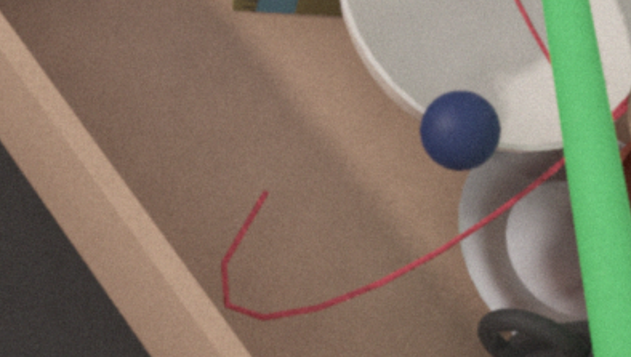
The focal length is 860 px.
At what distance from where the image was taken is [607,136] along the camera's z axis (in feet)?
1.222

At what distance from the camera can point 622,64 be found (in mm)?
496

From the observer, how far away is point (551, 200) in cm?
50.1

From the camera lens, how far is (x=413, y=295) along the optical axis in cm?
46.4

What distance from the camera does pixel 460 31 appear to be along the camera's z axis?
532mm

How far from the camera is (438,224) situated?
0.485 metres

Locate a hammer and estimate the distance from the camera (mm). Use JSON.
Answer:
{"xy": [585, 119], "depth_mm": 377}

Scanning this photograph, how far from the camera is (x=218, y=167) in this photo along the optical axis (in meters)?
0.478
